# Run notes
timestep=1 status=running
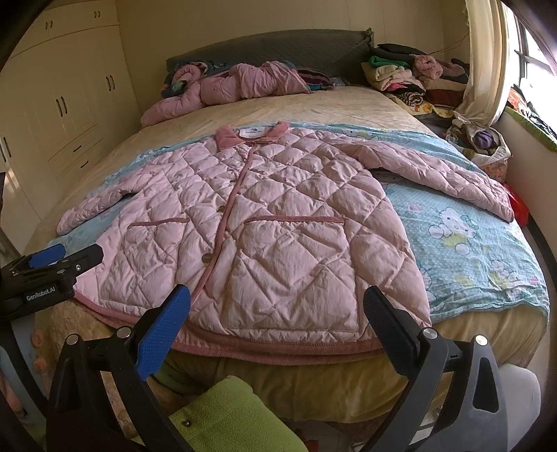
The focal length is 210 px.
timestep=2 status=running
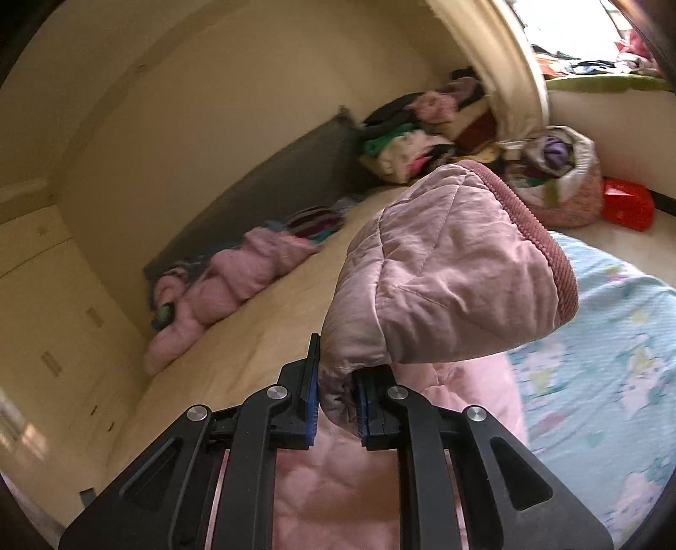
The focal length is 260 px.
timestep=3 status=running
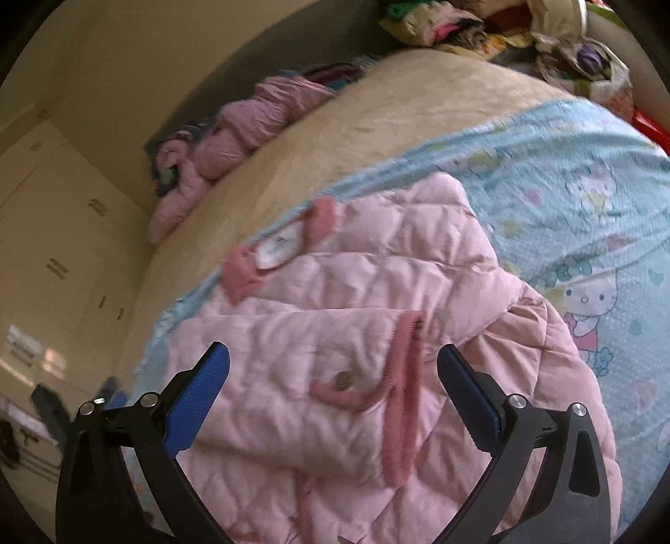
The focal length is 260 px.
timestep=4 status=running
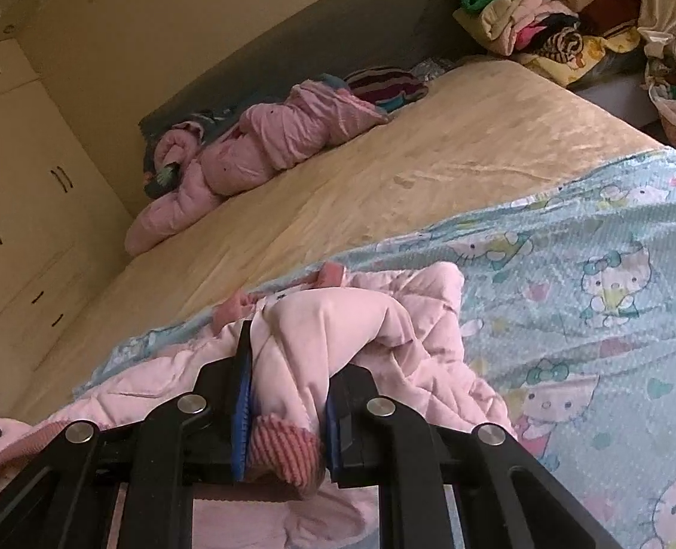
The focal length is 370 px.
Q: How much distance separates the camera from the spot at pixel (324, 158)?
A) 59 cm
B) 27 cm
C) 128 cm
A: C)
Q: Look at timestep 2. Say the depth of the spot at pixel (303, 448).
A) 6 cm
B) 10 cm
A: A)
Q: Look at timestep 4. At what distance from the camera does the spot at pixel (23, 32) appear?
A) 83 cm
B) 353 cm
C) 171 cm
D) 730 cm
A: C)
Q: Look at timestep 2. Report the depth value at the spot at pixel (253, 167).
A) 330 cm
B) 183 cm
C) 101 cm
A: B)
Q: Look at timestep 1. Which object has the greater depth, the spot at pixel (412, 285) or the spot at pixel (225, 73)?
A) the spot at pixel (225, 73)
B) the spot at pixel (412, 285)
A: A)
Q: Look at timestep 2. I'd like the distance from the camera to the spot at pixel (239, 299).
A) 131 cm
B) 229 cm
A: A)
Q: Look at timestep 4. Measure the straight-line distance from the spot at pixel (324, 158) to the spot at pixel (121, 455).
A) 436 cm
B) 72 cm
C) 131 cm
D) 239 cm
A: C)
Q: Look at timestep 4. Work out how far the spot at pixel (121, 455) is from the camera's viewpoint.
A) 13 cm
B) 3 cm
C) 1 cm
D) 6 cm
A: D)
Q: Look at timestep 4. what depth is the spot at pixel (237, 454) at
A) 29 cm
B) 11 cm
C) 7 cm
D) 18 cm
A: C)
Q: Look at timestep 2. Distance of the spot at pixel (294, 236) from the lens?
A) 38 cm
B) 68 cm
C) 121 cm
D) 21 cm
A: C)
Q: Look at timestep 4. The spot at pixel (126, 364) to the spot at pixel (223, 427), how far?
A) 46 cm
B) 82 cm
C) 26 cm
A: B)
